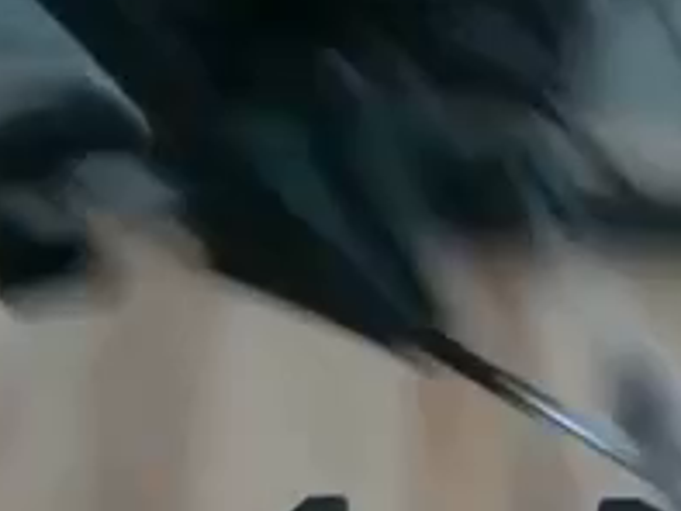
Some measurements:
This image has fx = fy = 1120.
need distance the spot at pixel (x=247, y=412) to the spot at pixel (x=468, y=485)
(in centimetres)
10.3 centimetres.
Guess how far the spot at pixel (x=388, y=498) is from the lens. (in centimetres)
45.6 centimetres.
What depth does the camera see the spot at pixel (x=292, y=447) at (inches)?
18.8 inches.
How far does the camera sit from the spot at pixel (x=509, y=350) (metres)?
0.561 metres.
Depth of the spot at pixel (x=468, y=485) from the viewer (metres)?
0.469 metres.
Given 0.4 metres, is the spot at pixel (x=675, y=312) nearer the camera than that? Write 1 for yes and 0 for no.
0
